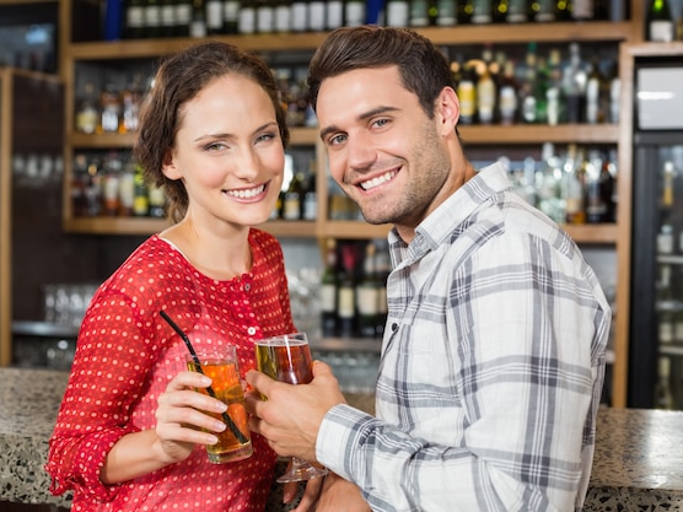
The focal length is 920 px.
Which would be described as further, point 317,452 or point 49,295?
point 49,295

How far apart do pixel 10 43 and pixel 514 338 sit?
14.5ft

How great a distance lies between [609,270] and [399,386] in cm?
320

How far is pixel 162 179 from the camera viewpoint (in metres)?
1.74

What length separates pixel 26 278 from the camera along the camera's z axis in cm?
457

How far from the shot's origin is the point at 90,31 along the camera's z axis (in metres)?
4.73

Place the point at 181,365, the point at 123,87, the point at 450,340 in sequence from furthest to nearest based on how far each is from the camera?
the point at 123,87 > the point at 181,365 > the point at 450,340

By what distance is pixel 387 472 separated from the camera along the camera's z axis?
1.17 meters

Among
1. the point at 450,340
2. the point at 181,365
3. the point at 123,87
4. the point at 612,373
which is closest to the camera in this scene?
the point at 450,340

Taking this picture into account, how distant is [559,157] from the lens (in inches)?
161

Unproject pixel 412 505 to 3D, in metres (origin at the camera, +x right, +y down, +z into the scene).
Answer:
(0.09, 0.31, 1.16)

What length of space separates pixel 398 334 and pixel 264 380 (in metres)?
0.21

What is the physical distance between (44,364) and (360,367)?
159cm

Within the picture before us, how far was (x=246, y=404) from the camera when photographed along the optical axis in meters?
1.37

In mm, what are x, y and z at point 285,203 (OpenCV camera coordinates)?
(-257, -243, 4259)

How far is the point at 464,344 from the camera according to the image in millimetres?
1150

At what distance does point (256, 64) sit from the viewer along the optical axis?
1.66m

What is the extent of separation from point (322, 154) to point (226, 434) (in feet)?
9.40

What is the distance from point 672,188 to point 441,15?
1.26 m

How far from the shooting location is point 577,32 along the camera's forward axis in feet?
12.6

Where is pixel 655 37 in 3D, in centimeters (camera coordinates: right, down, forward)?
(131, -91, 382)

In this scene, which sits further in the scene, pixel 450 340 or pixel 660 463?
pixel 660 463

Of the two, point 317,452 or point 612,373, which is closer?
point 317,452
